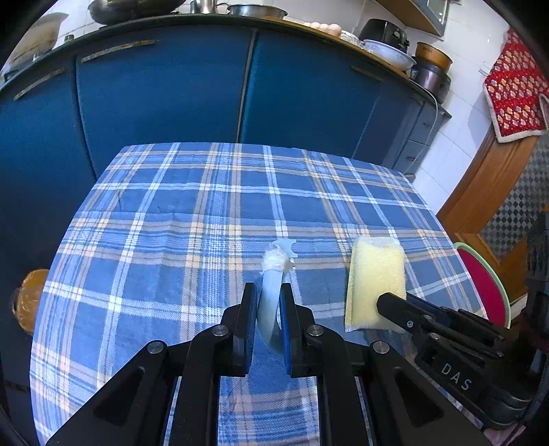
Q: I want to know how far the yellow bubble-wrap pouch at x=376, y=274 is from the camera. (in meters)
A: about 0.162 meters
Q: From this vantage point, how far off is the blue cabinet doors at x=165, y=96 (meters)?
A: about 0.330 meters
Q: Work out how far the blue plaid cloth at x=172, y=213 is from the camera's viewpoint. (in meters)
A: about 0.207 meters
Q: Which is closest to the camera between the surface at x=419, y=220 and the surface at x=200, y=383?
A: the surface at x=200, y=383
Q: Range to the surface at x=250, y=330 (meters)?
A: about 0.084 meters
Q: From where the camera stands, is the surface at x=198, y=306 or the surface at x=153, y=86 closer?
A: the surface at x=198, y=306
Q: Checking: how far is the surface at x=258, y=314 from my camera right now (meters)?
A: about 0.112 meters
